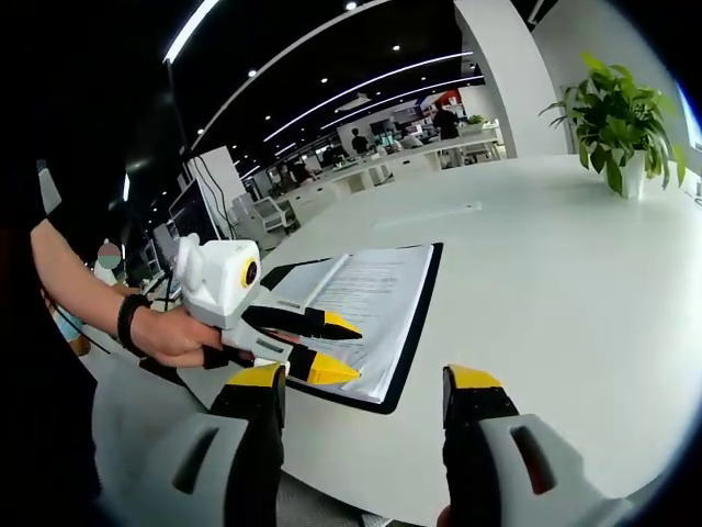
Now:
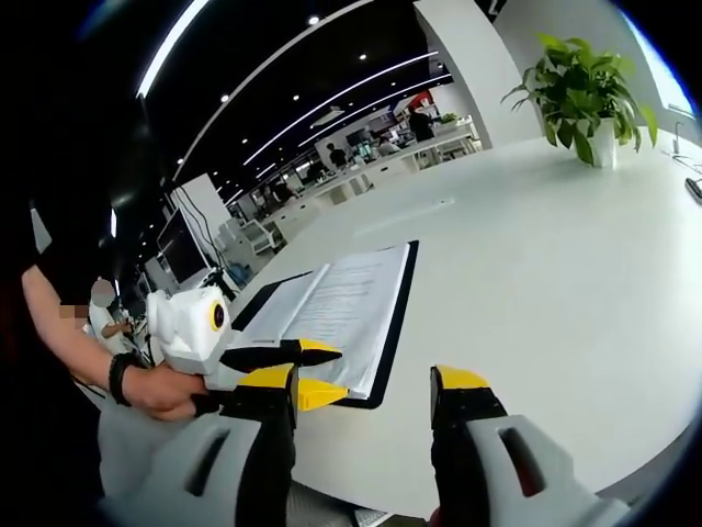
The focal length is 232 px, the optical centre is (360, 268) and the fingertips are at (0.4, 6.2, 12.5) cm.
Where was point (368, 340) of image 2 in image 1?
[387, 342]
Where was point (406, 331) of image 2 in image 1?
[426, 336]
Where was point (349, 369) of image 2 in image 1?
[364, 372]
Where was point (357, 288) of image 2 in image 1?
[377, 284]
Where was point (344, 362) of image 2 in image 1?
[361, 363]
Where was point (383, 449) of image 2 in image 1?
[394, 455]
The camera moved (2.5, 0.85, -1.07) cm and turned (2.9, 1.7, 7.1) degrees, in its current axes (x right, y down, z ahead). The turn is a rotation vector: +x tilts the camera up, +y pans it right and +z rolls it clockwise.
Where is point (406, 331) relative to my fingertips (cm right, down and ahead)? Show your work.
In image 1: (426, 336)
Lens distortion: too large to triangulate
Estimated depth ≈ 25.4 cm
Right of the camera ≈ 5.2 cm
Down from the camera ≈ 7.1 cm
Offset = (right, down, depth) − fingertips = (5.2, 7.1, 25.4) − (0.4, 6.2, 12.5) = (4.8, 0.9, 12.9) cm
Would closing now pinch that exact spot? no
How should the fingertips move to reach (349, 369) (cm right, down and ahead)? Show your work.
In image 1: (364, 372)
Lens distortion: too large to triangulate
Estimated depth ≈ 23.1 cm
Right of the camera ≈ -1.2 cm
Down from the camera ≈ 10.7 cm
Offset = (right, down, depth) − fingertips = (-1.2, 10.7, 23.1) − (0.4, 6.2, 12.5) = (-1.6, 4.5, 10.6) cm
Would closing now pinch that exact spot? no
